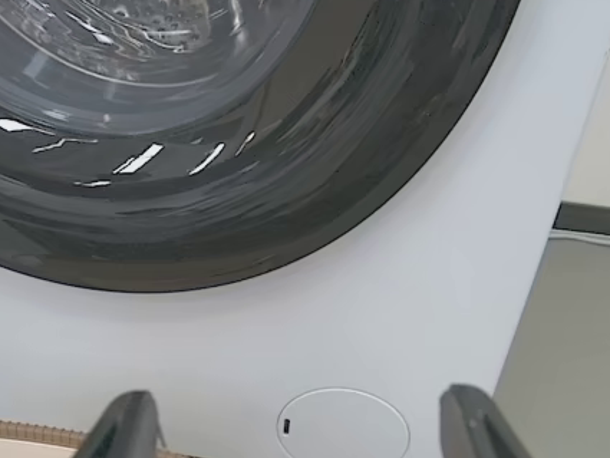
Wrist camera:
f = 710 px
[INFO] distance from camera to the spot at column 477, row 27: 35 centimetres
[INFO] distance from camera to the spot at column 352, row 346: 51 centimetres
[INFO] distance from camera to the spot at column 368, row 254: 47 centimetres
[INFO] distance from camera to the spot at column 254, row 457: 60 centimetres
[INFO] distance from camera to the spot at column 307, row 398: 55 centimetres
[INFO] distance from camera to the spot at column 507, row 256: 45 centimetres
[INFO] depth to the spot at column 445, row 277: 47 centimetres
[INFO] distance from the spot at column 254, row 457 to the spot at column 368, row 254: 24 centimetres
